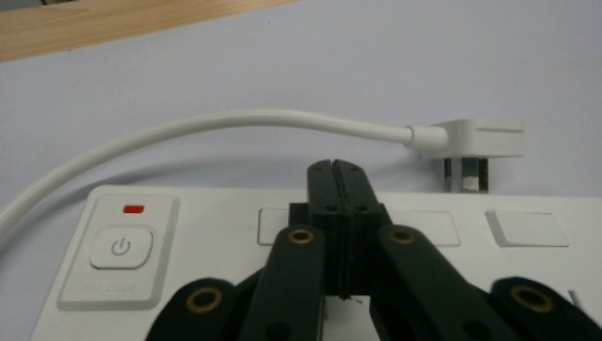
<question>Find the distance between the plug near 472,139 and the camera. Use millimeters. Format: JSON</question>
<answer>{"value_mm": 130}</answer>
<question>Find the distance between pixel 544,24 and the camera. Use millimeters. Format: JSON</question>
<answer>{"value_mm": 256}</answer>
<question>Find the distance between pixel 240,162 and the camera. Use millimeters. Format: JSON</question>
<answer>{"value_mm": 155}</answer>
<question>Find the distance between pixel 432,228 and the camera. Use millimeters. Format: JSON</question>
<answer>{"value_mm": 115}</answer>
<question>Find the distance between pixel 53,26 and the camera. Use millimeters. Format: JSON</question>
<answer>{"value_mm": 230}</answer>
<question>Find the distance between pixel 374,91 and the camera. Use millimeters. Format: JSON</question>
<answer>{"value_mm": 192}</answer>
